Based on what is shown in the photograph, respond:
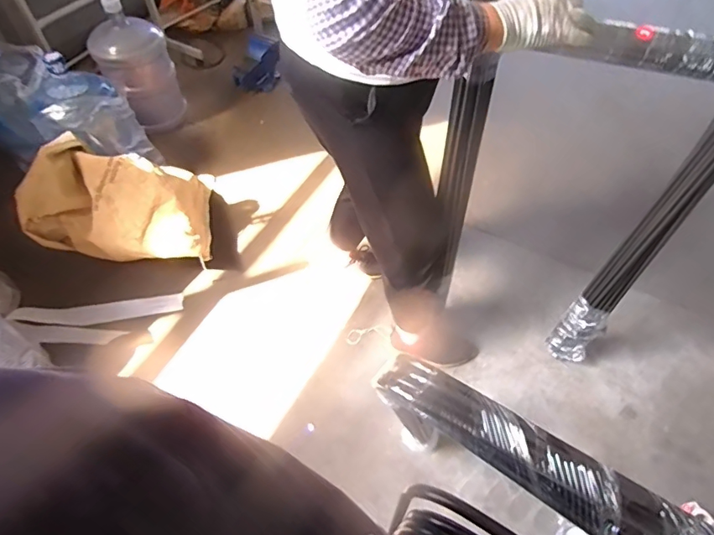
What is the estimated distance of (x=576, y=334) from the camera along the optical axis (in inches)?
51.31

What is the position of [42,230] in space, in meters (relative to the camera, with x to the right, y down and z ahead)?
(-0.959, -0.112, 1.550)

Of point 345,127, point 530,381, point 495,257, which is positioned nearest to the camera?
point 345,127

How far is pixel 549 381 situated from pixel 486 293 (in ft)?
1.17

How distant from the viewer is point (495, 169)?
6.050ft

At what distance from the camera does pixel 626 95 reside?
1619 mm

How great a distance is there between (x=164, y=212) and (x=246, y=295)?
36.1 cm

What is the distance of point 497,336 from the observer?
1532mm

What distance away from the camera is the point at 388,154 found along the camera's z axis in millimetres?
983

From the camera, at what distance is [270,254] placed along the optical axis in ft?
5.60

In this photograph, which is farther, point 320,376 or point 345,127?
point 320,376

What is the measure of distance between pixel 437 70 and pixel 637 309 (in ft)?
3.97

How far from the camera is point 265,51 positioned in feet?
6.91

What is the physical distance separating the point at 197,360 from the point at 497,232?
1096 millimetres

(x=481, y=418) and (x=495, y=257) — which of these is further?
(x=495, y=257)

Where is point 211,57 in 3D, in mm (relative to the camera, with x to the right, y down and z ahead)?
(-671, -974, 2314)

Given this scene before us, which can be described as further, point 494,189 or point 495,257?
point 494,189

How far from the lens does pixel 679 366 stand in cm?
143.0

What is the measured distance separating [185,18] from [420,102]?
195.5 centimetres

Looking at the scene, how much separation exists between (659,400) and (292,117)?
1736 millimetres

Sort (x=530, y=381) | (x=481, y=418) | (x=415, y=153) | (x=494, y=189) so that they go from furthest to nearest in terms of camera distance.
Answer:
1. (x=494, y=189)
2. (x=530, y=381)
3. (x=415, y=153)
4. (x=481, y=418)

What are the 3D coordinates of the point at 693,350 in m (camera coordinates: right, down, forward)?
(1.088, 0.268, 1.470)

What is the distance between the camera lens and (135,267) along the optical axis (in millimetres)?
1615
